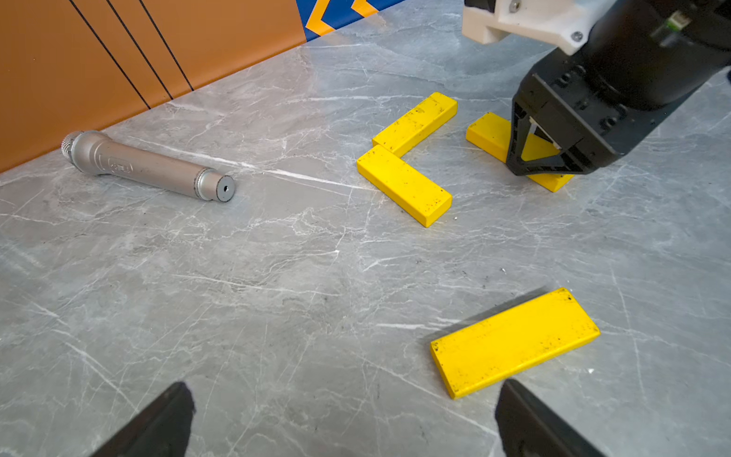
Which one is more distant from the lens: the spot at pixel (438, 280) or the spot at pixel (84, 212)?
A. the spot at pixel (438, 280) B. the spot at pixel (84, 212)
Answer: B
